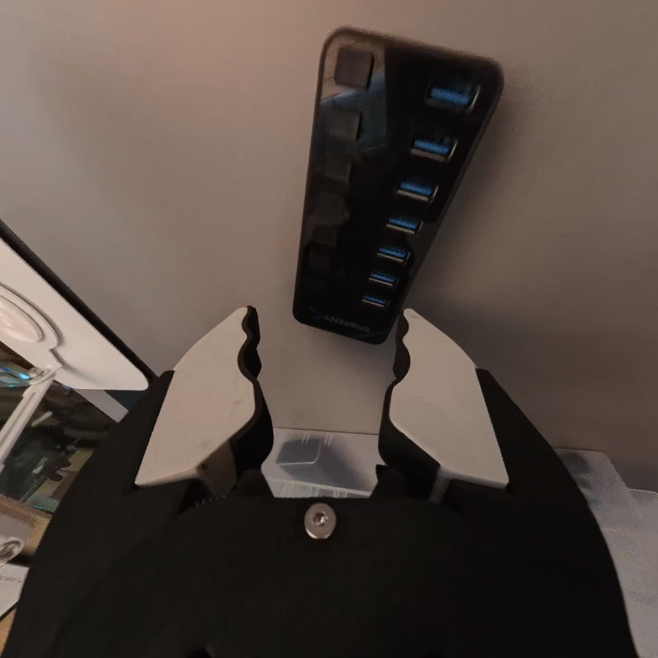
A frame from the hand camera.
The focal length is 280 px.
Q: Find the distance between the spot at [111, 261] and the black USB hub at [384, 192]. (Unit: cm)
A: About 18.4cm.
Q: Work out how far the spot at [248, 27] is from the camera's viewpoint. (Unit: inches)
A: Maybe 3.6in.
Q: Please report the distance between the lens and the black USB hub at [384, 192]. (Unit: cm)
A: I'd estimate 9.6cm.
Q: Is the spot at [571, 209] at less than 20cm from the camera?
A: yes
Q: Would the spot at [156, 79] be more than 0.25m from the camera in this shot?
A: no
